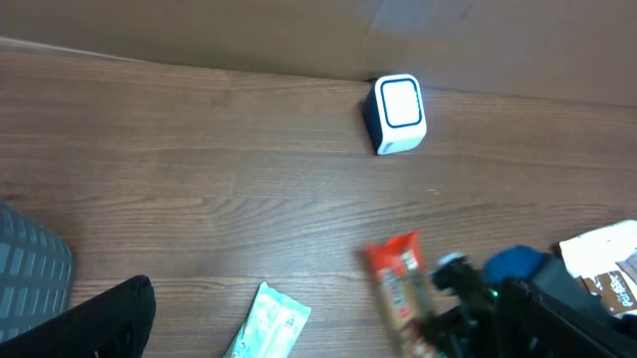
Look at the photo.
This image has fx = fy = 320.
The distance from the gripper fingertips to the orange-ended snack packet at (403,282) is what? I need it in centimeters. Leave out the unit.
41.3
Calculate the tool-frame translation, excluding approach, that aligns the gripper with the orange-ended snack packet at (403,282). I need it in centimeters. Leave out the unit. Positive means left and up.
[-12.1, -27.1]
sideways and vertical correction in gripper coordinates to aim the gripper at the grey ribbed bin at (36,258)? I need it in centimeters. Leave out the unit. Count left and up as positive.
[30.4, -15.3]
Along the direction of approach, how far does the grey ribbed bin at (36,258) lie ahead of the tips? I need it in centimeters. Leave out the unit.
19.9
